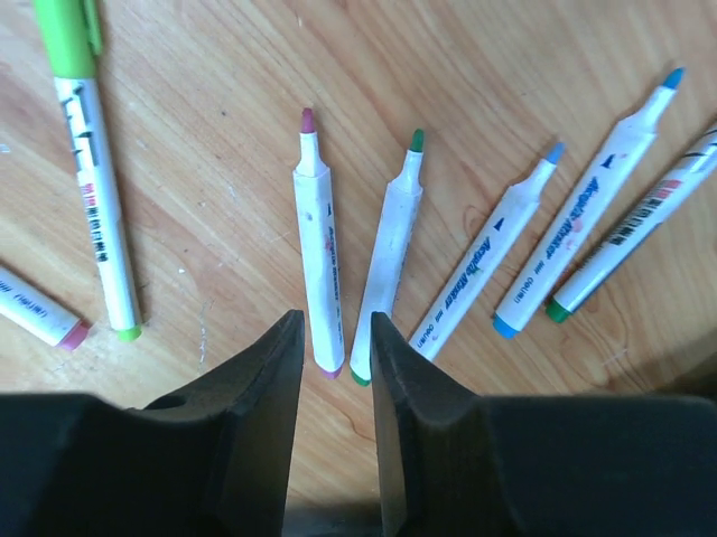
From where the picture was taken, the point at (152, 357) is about 19.3 cm away.
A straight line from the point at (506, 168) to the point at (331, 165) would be 6.3 cm long.
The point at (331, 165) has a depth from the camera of 15.2 cm.
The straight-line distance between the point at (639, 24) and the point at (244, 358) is 15.3 cm.
